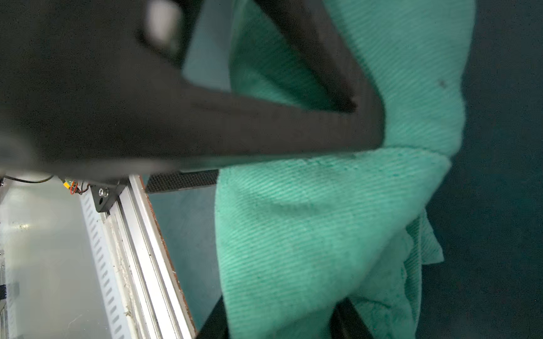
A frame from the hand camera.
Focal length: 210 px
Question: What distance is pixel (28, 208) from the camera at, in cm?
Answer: 44.7 cm.

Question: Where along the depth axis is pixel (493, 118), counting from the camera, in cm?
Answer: That's 11.2 cm.

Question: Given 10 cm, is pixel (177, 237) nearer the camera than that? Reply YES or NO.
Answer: NO

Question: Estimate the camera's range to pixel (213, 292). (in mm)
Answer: It's roughly 190 mm from the lens.

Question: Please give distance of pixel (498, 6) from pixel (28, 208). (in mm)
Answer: I'd say 737 mm.

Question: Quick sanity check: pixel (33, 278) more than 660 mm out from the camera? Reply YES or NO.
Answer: NO

